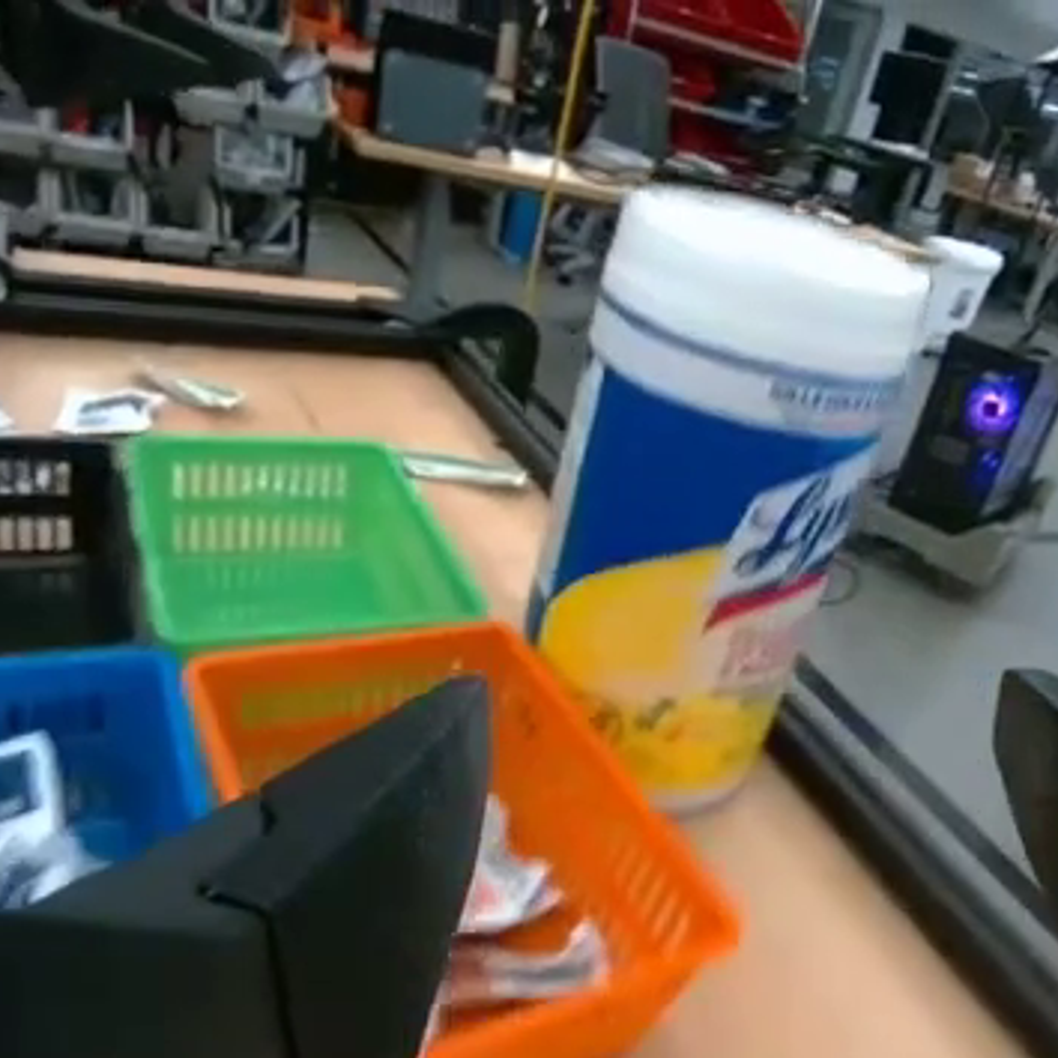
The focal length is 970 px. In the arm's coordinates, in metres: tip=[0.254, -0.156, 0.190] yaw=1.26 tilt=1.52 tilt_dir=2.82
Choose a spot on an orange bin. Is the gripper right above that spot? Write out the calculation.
Orange bin: at (584, 808)
Spot straight below the gripper: below the image
Error right in the image ≈ 0.004 m
Error up in the image ≈ 0.155 m
Image right, in the arm's axes = (cos(yaw), sin(yaw)) = (cos(1.26), sin(1.26)) = (0.306, 0.952)
Image up, in the arm's axes = (-sin(yaw), cos(yaw)) = (-0.952, 0.306)
Move = error right × image right + error up × image up = 0.004 × (0.306, 0.952) + 0.155 × (-0.952, 0.306) = (-0.146, 0.051) m
Goal = tip + move = (0.254, -0.156) + (-0.146, 0.051) = (0.108, -0.105) m
Length of the move = √((-0.146)² + 0.051²) = 0.155 m
Lined up (within 0.02 m)? 0.155 ≥ 0.02, so no
